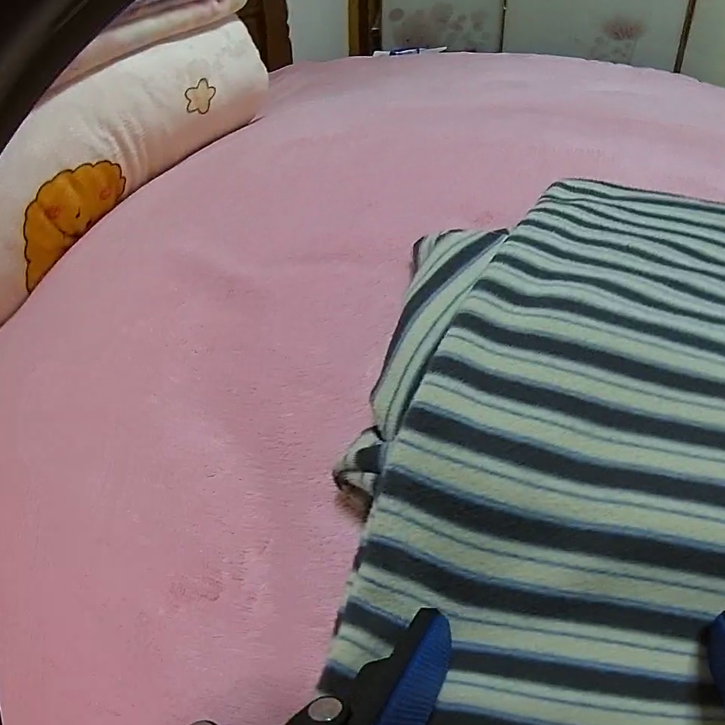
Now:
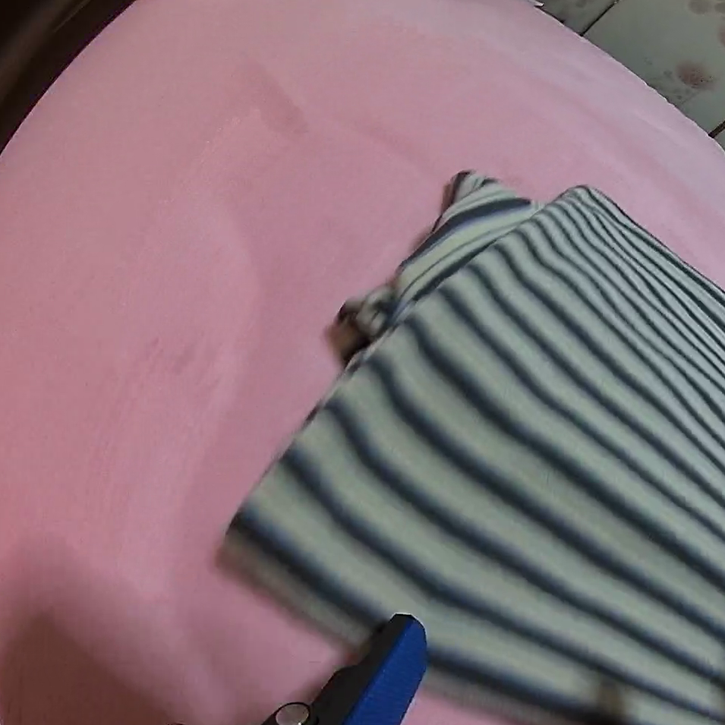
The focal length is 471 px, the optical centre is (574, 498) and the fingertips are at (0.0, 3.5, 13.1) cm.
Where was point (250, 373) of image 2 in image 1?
[279, 576]
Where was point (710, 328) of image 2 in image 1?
out of view
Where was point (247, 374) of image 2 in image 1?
[276, 578]
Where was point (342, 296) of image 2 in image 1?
[336, 449]
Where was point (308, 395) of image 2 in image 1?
[342, 570]
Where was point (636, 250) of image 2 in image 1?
[645, 216]
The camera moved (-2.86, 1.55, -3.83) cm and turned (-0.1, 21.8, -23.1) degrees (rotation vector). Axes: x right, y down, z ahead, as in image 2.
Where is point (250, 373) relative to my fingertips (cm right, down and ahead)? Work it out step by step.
Same point in image 1: (279, 576)
Lens distortion: noticeable, but triangulation still works here
Without the rotation = (279, 576) rotated by (0.1, -21.8, 23.1) degrees = (-78, 387)
Parallax in x = -78 - 250 = -328 px
Pixels from centre = -78 - 574 = -652 px
Depth = (focal length * move right - pixels from centre * move ahead) / parallax = (471 * (-2.86) - (-652) * (-3.83)) / (-328) = (-1347.06 - 2497.16) / (-328) = -3844.22 / (-328) = 11.7 cm
Right of the camera: about -10.1 cm
Down from the camera: about -3.9 cm
Offset = (right, down, depth) - fingertips = (-10.1, -3.9, 11.7) - (0.0, 3.5, 13.1) = (-10.1, -7.4, -1.4) cm
Is that point where the fingertips would close? no
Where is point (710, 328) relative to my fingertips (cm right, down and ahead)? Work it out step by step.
Same point in image 1: out of view, so can't triangulate
Depth: about 28.9 cm
Right of the camera: about 9.0 cm
Down from the camera: about -11.3 cm
Offset = (right, down, depth) - fingertips = (9.0, -11.3, 28.9) - (0.0, 3.5, 13.1) = (9.0, -14.8, 15.8) cm
Is that point where the fingertips would close? no
